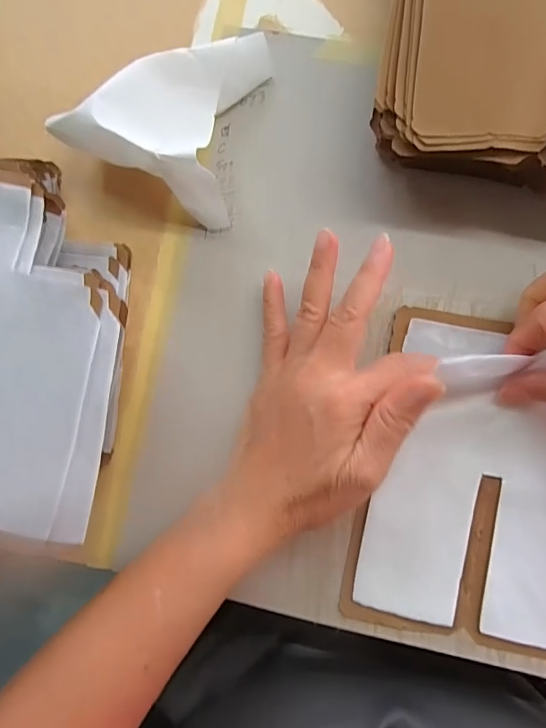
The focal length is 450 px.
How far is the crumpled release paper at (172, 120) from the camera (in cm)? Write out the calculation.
Edge pixels: (46, 127), (263, 34)
Real span ≈ 14.6 cm
Apparent span = √((263 - 46)² + (127 - 34)²) = 236 px
Distance = focal length · real span / apparent span = 450 · 14.6 / 236 = 27.8 cm
